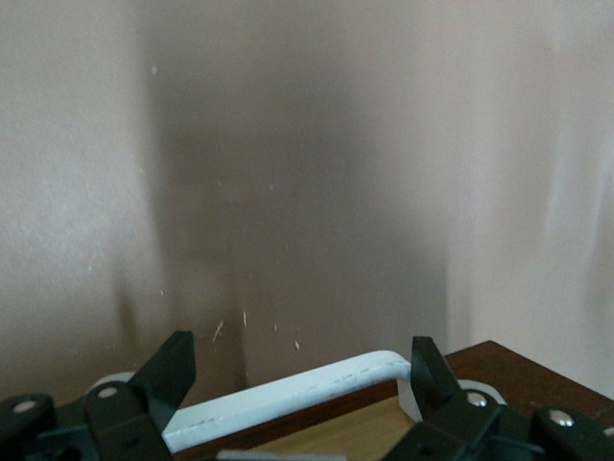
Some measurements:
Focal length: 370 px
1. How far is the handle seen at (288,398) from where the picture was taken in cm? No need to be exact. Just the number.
14
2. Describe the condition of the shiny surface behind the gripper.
It is marked with small pale scratches or chips.
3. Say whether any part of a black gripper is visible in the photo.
Yes, black gripper parts are visible along the bottom edge.
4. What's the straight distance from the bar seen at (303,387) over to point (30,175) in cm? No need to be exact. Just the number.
21
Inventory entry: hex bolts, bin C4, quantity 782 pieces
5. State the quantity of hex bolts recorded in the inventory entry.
782 pieces
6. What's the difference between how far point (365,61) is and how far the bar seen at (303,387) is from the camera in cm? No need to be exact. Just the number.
14
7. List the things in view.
In view are two black gripper fingers with metal screws, a white bar, a brown wooden-looking surface with a lighter tan area, and a shiny greyish-brown surface with a paler area at the right.
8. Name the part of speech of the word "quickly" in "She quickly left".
The word "quickly" is an adverb.
